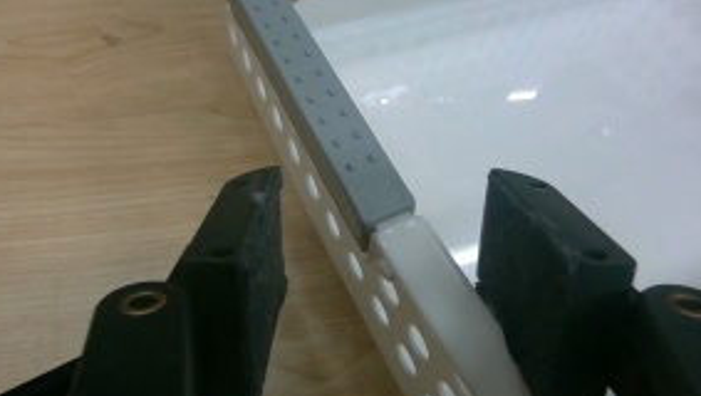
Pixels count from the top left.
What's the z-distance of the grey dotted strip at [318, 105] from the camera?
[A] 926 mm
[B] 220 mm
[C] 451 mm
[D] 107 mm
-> [D] 107 mm
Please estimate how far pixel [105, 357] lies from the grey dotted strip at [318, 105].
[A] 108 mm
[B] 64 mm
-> [B] 64 mm
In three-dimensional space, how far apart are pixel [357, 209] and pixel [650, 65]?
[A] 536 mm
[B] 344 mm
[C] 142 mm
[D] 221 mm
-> [D] 221 mm
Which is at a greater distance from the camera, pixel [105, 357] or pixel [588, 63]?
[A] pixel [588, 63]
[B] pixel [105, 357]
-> [A] pixel [588, 63]
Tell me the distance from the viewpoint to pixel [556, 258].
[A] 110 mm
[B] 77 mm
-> [B] 77 mm
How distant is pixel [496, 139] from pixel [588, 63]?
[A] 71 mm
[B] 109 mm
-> [A] 71 mm
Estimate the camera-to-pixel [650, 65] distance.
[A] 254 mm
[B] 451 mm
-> [A] 254 mm
